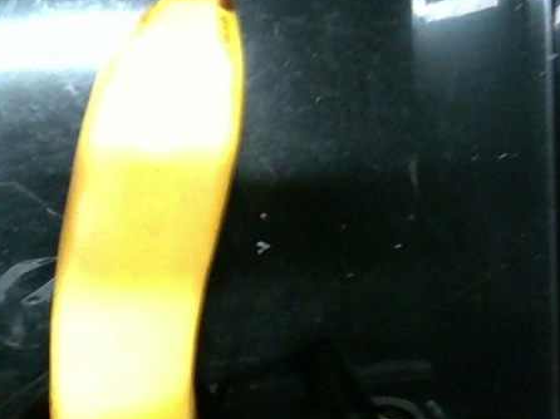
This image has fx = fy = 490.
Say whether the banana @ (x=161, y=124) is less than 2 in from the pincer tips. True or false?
False
